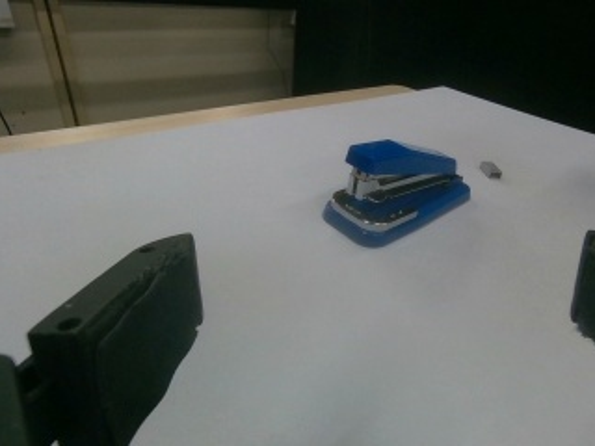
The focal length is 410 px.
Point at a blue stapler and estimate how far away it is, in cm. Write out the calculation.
Location: (404, 188)
Edges: (380, 244), (419, 147)
Apparent size = √((419 − 380)² + (244 − 147)²) = 105 px
Actual size ≈ 7.8 cm
Depth = focal length × actual size ÷ apparent size = 410 × 7.8 ÷ 105 = 30.5 cm
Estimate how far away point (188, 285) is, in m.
0.082
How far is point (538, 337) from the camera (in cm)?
22.7
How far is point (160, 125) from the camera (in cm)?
47.6
